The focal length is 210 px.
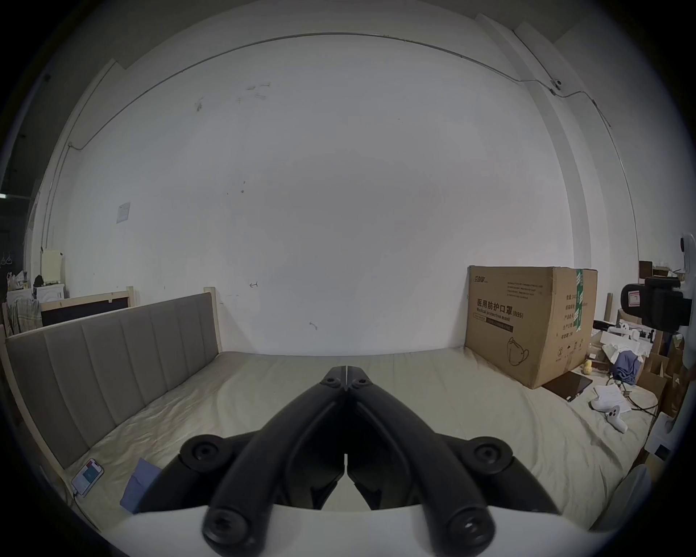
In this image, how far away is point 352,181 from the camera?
3.483 feet

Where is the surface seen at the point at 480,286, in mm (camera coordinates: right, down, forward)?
(740, 41, 1010)

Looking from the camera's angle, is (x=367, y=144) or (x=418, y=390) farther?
(x=367, y=144)

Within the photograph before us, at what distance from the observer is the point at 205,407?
516 mm

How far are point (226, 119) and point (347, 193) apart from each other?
1078 mm

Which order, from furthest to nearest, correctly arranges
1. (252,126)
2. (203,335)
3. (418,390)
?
(252,126)
(203,335)
(418,390)

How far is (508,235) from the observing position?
111.2 centimetres

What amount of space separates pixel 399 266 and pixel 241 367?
0.978m

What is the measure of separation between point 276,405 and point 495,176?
1.782m

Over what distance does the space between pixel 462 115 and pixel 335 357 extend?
6.134 ft

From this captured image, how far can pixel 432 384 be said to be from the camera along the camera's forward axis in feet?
2.415

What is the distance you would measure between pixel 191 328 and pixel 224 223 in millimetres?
615

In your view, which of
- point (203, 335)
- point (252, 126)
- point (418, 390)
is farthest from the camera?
point (252, 126)

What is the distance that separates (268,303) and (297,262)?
0.279m

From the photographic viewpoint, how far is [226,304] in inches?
41.83

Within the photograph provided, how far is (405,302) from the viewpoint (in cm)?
111.2

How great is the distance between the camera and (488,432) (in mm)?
396

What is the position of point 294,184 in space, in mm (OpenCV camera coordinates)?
(-298, -531, 1047)

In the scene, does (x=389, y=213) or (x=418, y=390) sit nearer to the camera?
(x=418, y=390)

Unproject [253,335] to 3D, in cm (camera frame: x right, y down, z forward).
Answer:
(-54.5, 32.5, 107.8)

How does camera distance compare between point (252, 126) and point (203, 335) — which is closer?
point (203, 335)

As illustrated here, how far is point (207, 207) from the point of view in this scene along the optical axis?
102.2 centimetres

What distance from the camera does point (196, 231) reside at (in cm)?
102.4
